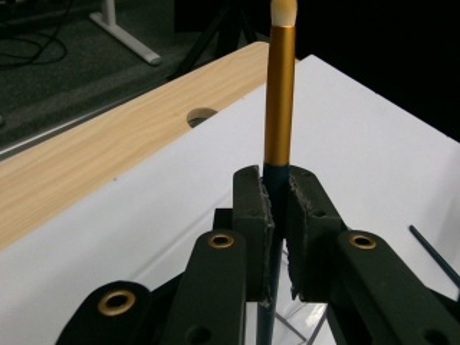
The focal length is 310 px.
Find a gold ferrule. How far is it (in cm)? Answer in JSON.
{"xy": [281, 58], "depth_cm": 8.6}
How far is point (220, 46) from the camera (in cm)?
158.8
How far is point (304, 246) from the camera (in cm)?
7.9
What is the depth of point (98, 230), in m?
0.26
